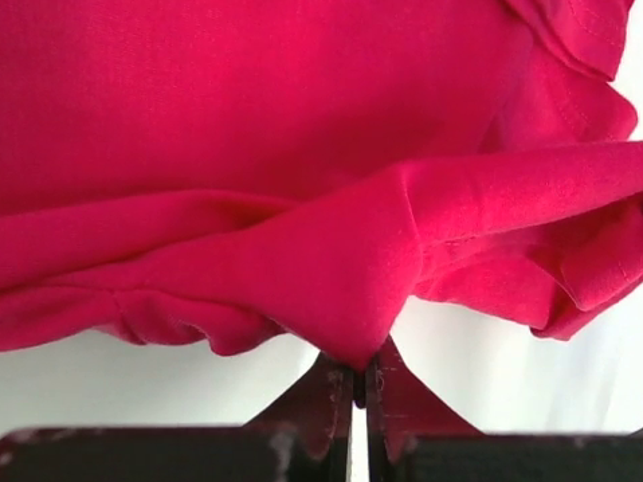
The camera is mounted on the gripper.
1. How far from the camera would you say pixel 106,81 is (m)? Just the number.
0.118
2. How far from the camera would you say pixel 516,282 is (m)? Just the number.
0.182
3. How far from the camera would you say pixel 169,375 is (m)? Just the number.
0.146
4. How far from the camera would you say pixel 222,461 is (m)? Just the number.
0.034
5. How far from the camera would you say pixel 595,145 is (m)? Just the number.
0.136
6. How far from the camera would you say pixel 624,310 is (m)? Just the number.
0.357
